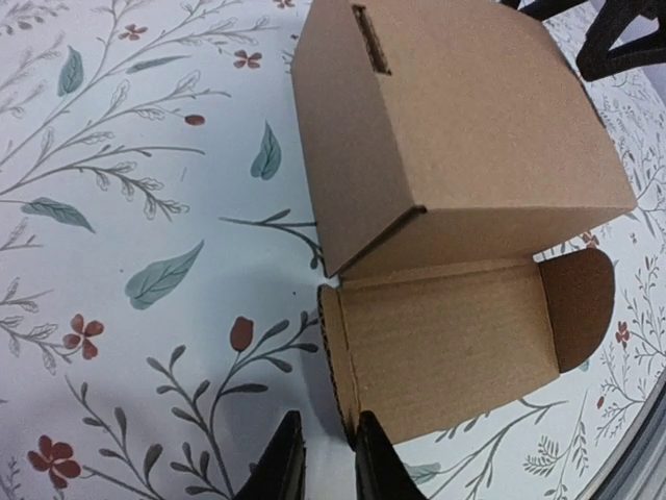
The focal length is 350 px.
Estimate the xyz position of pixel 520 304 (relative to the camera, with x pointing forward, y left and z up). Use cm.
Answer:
(14.2, -8.5, -2.7)

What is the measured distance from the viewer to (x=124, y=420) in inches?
3.55

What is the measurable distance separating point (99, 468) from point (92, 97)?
142mm

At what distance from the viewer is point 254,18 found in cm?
15.6

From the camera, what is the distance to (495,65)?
0.097 meters

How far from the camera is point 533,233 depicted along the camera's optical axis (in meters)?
0.107

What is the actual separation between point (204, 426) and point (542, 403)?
0.471 ft

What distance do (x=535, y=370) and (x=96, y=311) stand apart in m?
0.177

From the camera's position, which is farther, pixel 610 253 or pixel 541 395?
pixel 610 253

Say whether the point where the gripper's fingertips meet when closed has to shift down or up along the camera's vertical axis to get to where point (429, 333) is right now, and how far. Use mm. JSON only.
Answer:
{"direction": "up", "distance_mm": 20}

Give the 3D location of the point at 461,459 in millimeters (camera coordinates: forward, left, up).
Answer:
(116, -52, -85)

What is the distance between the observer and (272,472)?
6.2 centimetres

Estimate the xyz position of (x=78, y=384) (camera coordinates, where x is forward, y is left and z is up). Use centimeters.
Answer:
(8.9, 8.1, -4.5)

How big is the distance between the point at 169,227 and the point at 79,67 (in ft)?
0.318

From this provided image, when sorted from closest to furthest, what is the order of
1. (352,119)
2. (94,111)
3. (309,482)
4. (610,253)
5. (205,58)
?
1. (309,482)
2. (352,119)
3. (94,111)
4. (205,58)
5. (610,253)

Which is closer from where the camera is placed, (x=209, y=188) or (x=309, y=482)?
(x=309, y=482)

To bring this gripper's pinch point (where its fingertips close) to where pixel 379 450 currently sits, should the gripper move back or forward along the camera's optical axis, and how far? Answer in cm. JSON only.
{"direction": "back", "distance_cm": 2.2}

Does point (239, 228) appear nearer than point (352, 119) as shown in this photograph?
No

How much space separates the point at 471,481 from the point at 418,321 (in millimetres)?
73

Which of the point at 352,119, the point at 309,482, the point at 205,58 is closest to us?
the point at 309,482

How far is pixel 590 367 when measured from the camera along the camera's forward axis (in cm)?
14.8

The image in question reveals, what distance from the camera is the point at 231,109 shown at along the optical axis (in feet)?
0.442

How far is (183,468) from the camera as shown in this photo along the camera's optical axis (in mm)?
91

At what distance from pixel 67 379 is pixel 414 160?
122mm

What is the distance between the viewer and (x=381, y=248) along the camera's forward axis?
0.294 feet

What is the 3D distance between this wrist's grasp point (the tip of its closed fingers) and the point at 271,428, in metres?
0.023

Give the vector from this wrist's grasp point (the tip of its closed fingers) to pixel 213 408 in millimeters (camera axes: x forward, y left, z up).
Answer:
(8, 37, 1)
